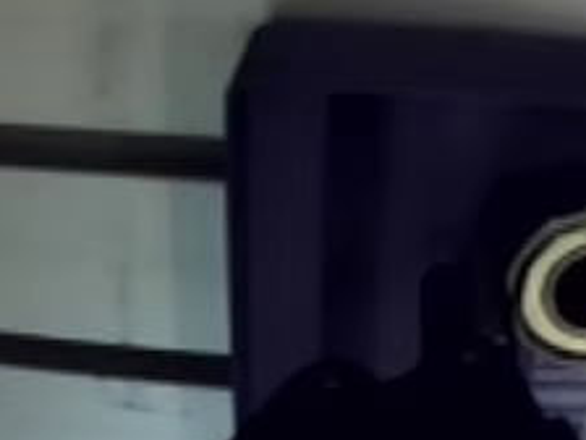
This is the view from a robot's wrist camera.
Operator: Tell me if pixel <205, 6> is farther away than pixel <294, 100>.
Robot: yes
Operator: Pixel <579, 223>: less than 20cm from camera?
Robot: yes
Operator: distance camera pixel <310, 155>
Report lengths in centimetres. Reply in plain English.
Robot: I'd estimate 15.5cm.
Operator: How far into the scene is pixel <425, 56>, counting from the camera? Report lengths in centimetres. Reply in plain English.
Robot: It's roughly 15.8cm from the lens.
Operator: What's the distance between pixel <302, 312> and pixel <205, 6>? Report lengths in centimetres. Reply in plain English.
Robot: It comes to 5.6cm.
Operator: Estimate depth: pixel <302, 312>. Report lengths in centimetres. Reply in plain English.
Robot: It's about 16.9cm away.
